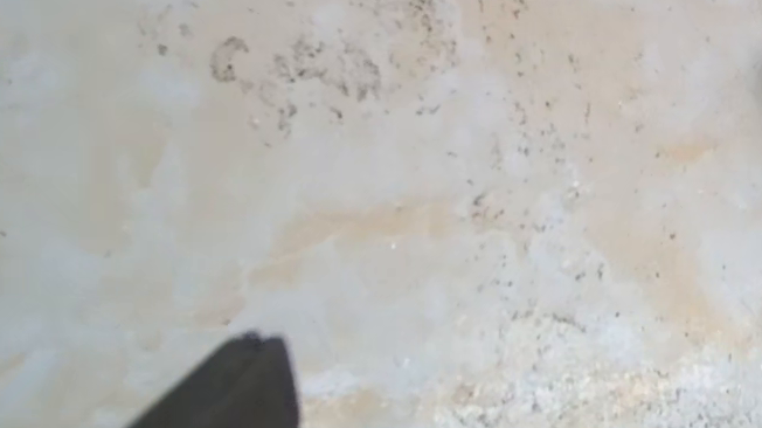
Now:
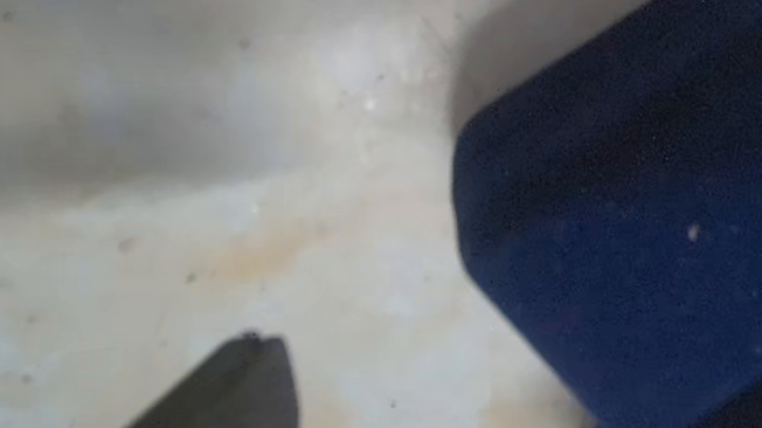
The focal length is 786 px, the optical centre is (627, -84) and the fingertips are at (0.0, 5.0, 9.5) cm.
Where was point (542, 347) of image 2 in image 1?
out of view
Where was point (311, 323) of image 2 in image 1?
[699, 200]
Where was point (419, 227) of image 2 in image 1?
[755, 154]
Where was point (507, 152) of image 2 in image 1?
out of view
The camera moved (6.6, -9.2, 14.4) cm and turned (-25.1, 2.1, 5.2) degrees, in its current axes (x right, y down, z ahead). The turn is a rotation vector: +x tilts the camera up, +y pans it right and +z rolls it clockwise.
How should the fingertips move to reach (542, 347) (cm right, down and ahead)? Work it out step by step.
Same point in image 1: out of view, so can't triangulate
Depth by eye ≈ 10.8 cm
Right of the camera ≈ -1.2 cm
Down from the camera ≈ 5.5 cm
From the fingertips = (right, down, depth) − fingertips = (-1.2, 5.5, 10.8) − (0.0, 5.0, 9.5) = (-1.2, 0.5, 1.3) cm
Between the fingers? maybe
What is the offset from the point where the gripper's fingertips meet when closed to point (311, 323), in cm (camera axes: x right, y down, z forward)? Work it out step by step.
Same point in image 1: (699, 200)
Lens distortion: small
With the camera's turn undone = (699, 200) rotated by (25.1, -2.1, -5.2) degrees = (675, -162)
Shift in y = -162 − 323 = -485 px
Pixels from centre = -162 − (-84) = -78 px
Depth = (focal length × move down − pixels from centre × move ahead) ÷ shift = (786 × (-9.2) − (-78) × 14.4) ÷ (-485) = (-7231.2 − (-1123.2)) ÷ (-485) = -6108 ÷ (-485) = 12.6 cm
Right of the camera ≈ -5.1 cm
Down from the camera ≈ 6.1 cm
From the fingertips = (right, down, depth) − fingertips = (-5.1, 6.1, 12.6) − (0.0, 5.0, 9.5) = (-5.1, 1.1, 3.1) cm
Between the fingers? no
